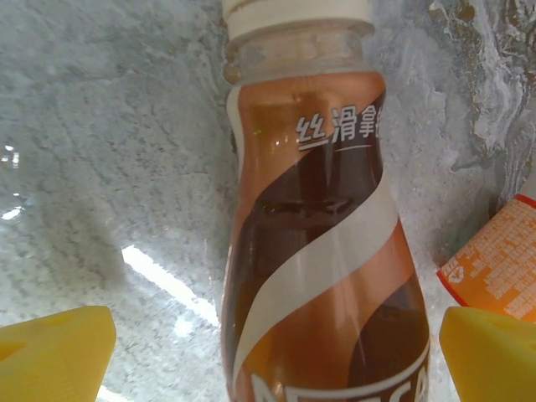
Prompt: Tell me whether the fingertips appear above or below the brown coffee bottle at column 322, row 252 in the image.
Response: Below.

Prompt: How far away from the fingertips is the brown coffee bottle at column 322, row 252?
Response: ~3.3 centimeters.

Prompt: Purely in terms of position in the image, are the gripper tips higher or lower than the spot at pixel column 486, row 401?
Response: Higher.

